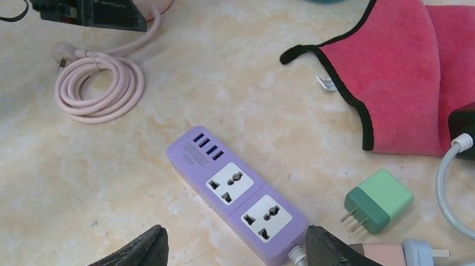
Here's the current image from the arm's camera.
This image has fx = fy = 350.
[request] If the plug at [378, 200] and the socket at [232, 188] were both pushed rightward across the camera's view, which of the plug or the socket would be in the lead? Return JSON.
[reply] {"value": "the plug"}
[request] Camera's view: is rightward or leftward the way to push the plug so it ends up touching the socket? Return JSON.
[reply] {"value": "leftward"}
